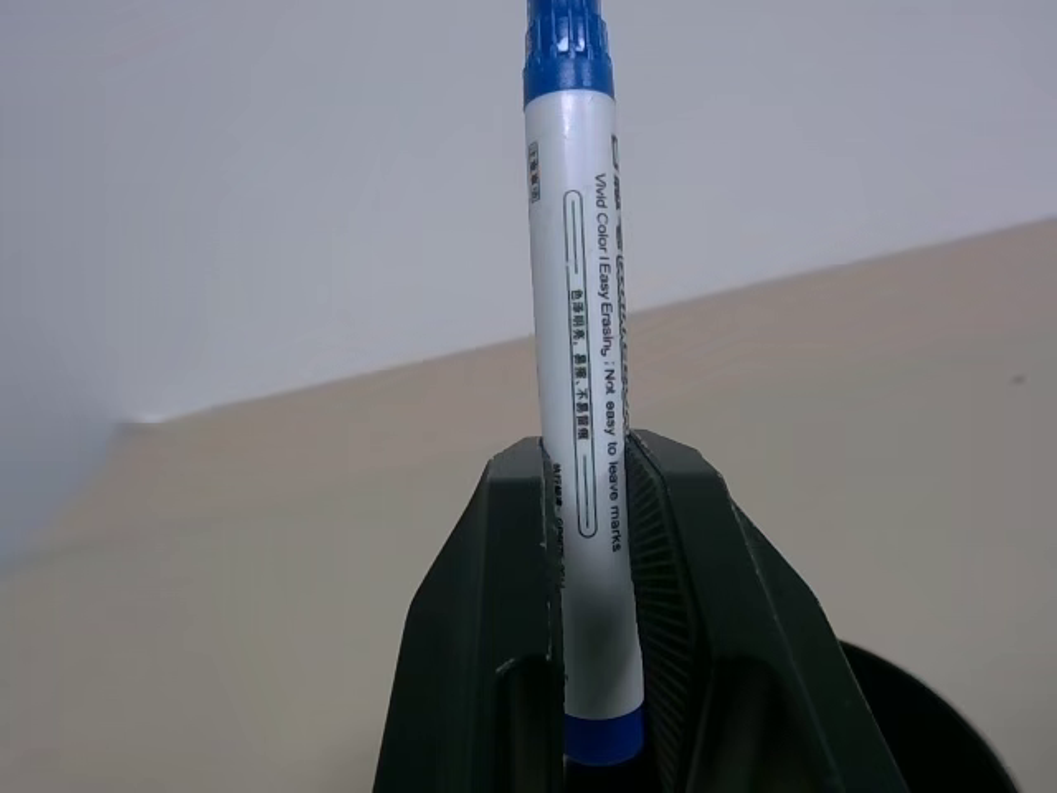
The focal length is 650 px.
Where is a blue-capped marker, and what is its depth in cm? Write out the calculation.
Location: (570, 111)
Endpoints: (538, 384), (624, 380)
Size in pixels = √((624 - 538)² + (384 - 380)²) = 86 px
True size ≈ 1.2 cm
Depth = focal length × true size / size in pixels = 650 × 1.2 / 86 = 9.1 cm
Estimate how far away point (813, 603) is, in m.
0.064
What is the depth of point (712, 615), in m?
0.061
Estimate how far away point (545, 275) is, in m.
0.094
